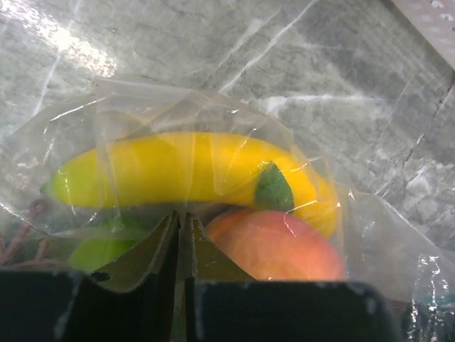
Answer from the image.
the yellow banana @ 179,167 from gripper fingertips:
24 mm
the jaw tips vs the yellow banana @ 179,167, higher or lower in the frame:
lower
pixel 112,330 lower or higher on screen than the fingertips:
lower
